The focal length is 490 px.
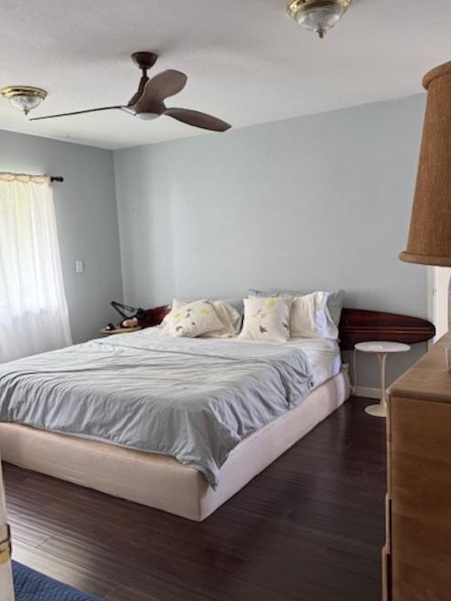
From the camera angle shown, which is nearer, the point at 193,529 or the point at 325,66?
the point at 193,529

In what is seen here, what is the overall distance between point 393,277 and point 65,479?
2811 millimetres

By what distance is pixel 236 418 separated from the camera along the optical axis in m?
2.61

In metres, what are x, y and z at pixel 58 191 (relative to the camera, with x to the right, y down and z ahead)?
(-1.58, -1.03, 4.68)

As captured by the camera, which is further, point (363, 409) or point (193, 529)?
point (363, 409)

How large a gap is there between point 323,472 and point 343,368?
1.41 m

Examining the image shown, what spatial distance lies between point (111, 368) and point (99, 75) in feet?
5.99

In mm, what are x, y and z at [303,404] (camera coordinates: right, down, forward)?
(539, 720, 3349)

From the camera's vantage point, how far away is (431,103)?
3.58 ft

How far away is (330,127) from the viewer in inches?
159

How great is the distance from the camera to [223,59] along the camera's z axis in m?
2.74

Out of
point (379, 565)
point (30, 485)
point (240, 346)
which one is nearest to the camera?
point (379, 565)

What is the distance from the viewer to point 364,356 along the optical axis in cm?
412

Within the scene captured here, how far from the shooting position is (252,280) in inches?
181

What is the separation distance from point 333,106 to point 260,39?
5.20 feet

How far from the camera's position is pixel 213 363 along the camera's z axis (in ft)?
10.8

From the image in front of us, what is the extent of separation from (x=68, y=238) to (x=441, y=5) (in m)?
3.71

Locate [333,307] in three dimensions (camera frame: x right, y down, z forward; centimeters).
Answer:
(90, 6, 402)

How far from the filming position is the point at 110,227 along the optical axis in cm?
531

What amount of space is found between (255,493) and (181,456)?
0.54 metres

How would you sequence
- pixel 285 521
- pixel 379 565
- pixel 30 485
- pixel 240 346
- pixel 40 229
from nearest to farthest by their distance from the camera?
pixel 379 565, pixel 285 521, pixel 30 485, pixel 240 346, pixel 40 229

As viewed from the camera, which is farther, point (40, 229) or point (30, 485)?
point (40, 229)

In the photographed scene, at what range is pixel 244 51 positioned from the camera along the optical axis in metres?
2.63
